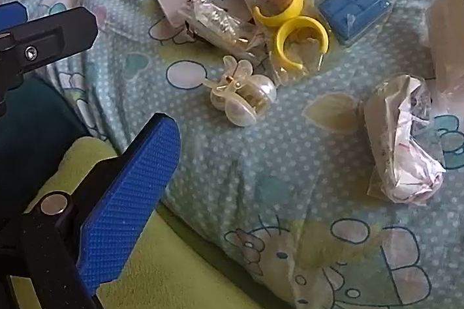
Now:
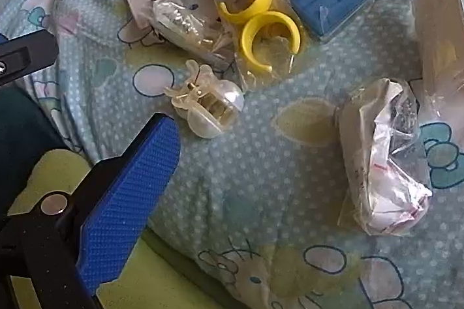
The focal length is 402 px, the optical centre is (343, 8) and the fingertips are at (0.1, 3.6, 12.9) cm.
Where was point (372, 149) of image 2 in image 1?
[397, 131]
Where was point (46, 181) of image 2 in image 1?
[73, 167]
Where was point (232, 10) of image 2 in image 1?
[265, 14]
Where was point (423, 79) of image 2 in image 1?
[436, 78]
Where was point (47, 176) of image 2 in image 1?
[77, 161]
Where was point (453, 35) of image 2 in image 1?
[462, 42]
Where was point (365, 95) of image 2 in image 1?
[388, 88]
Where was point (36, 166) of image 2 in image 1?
[69, 150]
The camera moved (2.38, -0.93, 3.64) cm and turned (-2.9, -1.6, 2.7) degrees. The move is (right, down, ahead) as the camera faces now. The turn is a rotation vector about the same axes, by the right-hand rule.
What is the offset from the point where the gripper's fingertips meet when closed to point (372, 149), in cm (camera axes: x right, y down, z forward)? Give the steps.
Same point in image 1: (397, 131)
Lens distortion: small
Corrected for the turn = (397, 131) rotated by (2.9, 1.6, -2.7) degrees = (413, 107)
Disparity in y = 107 − 149 = -42 px
Pixels from centre = 107 − 8 = 99 px
Depth = (focal length × move down − pixels from centre × move ahead) / disparity = (402 × (-0.93) − 99 × 3.64) / (-42) = (-373.86 − 360.36) / (-42) = -734.22 / (-42) = 17.5 cm
Right of the camera ≈ 1.4 cm
Down from the camera ≈ 6.5 cm
From the fingertips = (right, down, depth) − fingertips = (1.4, 6.5, 17.5) − (0.1, 3.6, 12.9) = (1.3, 2.9, 4.6) cm
Would closing now pinch that exact spot? no
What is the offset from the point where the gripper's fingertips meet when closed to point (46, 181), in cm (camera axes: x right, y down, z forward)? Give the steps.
Same point in image 1: (73, 167)
Lens distortion: too large to triangulate
Depth ≈ 18.2 cm
Right of the camera ≈ -18.5 cm
Down from the camera ≈ 10.8 cm
From the fingertips = (right, down, depth) − fingertips = (-18.5, 10.8, 18.2) − (0.1, 3.6, 12.9) = (-18.6, 7.2, 5.3) cm
Would closing now pinch that exact spot? no
